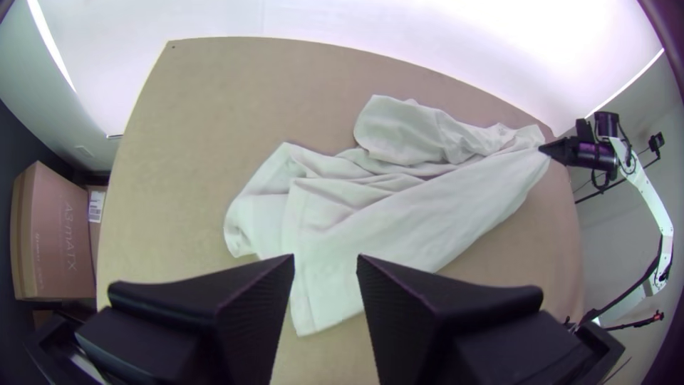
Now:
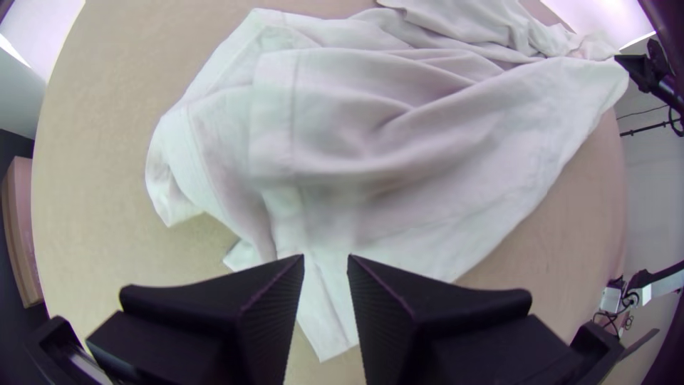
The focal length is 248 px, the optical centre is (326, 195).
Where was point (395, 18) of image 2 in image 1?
[363, 155]
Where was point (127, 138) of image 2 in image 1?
[207, 205]
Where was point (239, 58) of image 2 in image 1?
[278, 174]
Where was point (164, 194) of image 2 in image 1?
[236, 242]
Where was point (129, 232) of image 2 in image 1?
[203, 258]
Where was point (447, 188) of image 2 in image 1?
[380, 253]
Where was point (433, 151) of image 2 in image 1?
[372, 233]
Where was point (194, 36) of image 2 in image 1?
[250, 151]
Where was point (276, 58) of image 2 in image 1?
[298, 181]
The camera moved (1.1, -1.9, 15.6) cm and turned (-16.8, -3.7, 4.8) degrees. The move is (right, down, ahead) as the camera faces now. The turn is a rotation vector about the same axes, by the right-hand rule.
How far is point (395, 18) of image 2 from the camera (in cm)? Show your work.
In image 1: (363, 155)
Lens distortion: too large to triangulate
Depth by eye: about 14.9 cm
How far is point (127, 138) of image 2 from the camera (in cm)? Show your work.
In image 1: (207, 205)
Lens distortion: too large to triangulate
Depth by eye: about 13.1 cm
